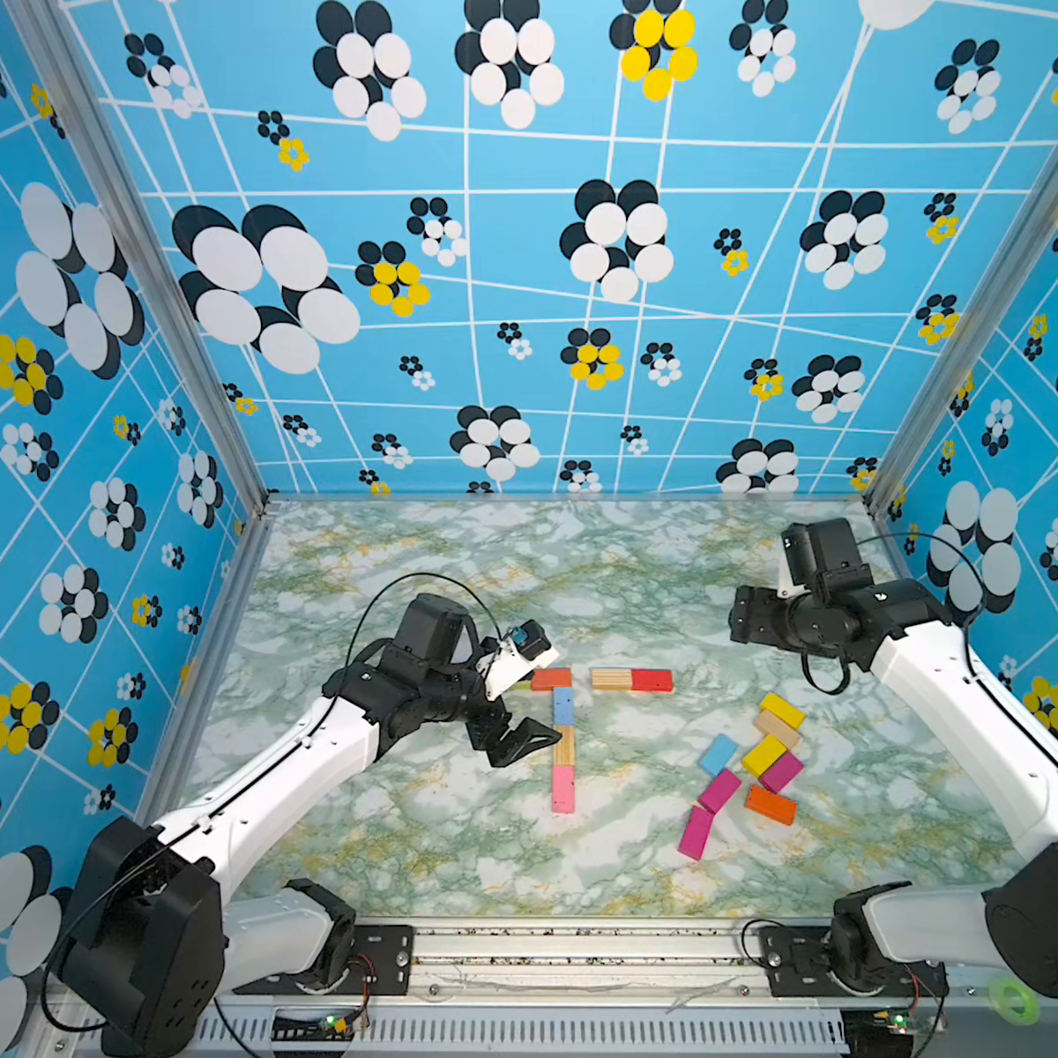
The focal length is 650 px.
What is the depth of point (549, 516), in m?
1.21
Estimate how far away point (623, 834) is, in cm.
84.9
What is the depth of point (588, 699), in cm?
96.8
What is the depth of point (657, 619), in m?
1.06
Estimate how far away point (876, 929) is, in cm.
63.2
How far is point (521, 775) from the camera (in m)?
0.90
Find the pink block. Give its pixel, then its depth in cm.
(562, 778), 88.5 cm
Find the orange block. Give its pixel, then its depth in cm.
(757, 798), 87.9 cm
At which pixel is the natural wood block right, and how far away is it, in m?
(781, 731), 0.920 m
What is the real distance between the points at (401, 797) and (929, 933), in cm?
60.8
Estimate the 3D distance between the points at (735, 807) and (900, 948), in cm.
27.1
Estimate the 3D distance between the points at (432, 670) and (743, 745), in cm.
48.7
